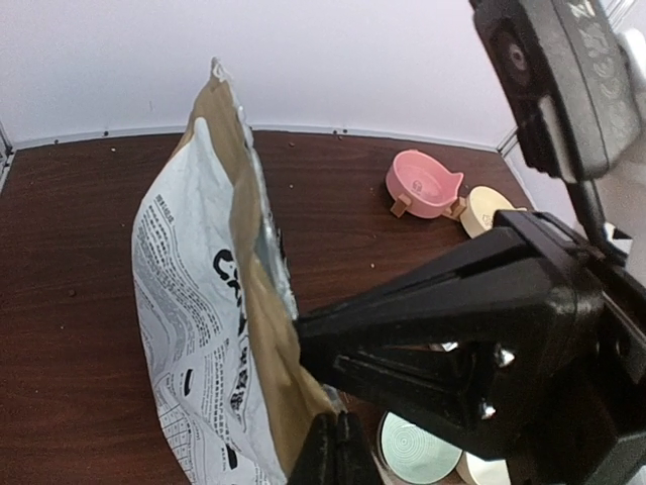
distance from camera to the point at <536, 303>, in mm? 67
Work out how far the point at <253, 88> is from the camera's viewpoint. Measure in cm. 53.4
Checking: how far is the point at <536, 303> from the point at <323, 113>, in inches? 24.8
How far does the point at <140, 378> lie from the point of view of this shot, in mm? 326
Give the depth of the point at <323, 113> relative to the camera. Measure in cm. 62.7
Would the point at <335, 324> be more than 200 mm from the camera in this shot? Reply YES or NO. NO
